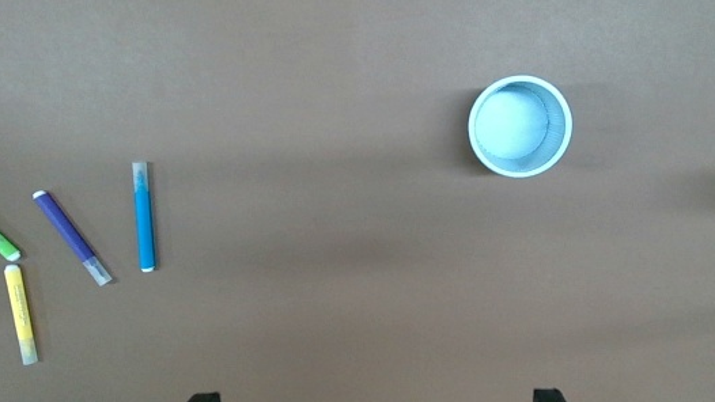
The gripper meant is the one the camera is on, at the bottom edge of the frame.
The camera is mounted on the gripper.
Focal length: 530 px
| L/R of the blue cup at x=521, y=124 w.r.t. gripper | right |
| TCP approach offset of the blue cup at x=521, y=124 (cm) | 40.3 |
